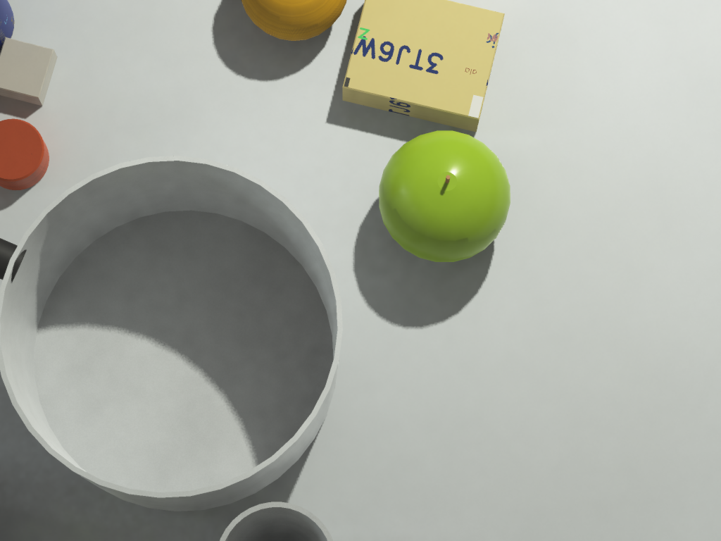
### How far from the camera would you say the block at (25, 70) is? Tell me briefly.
The scene depth at the block at (25, 70) is 1.32 metres.

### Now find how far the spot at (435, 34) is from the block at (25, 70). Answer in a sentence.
The block at (25, 70) and the spot at (435, 34) sit about 0.26 metres from each other.

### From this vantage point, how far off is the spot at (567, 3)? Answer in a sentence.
The distance from the camera to the spot at (567, 3) comes out to 1.35 metres.

